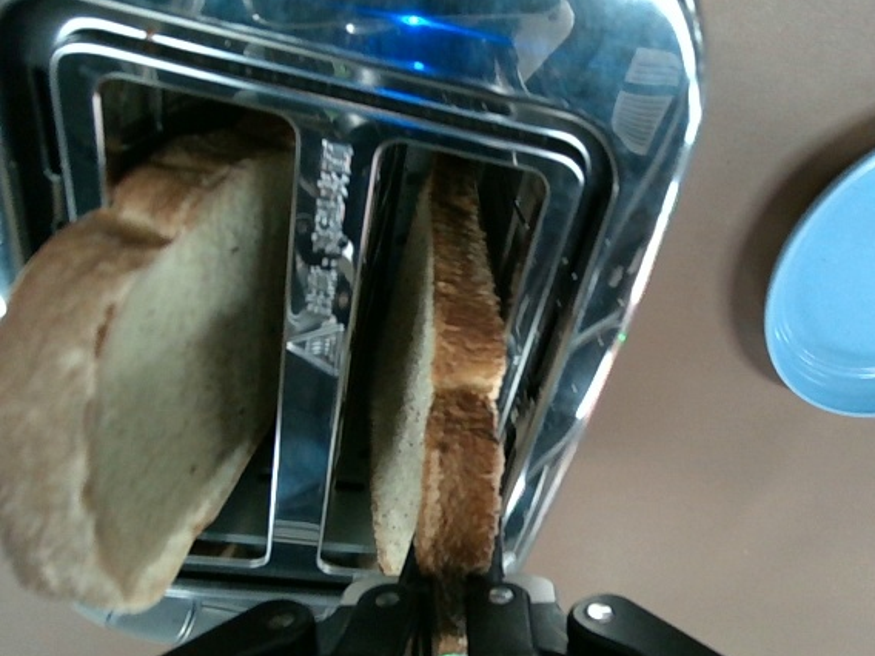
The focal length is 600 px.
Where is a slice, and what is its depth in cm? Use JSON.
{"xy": [142, 322], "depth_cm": 11.2}
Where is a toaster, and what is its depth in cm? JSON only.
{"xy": [546, 65], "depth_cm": 11.1}
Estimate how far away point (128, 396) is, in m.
0.11
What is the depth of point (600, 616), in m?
0.11
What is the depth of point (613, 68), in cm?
11.3
